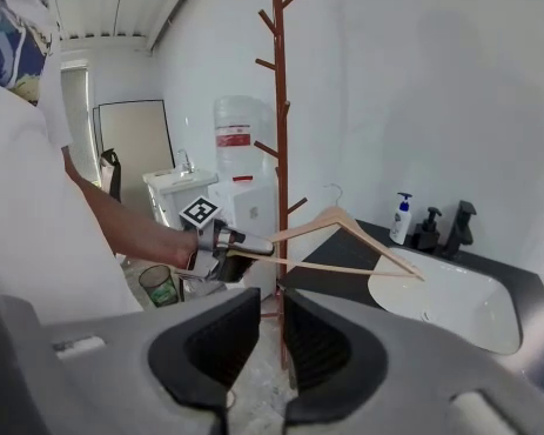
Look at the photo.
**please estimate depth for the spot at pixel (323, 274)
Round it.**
45 cm

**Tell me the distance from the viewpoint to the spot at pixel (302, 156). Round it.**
82 cm

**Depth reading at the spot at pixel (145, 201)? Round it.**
216 cm

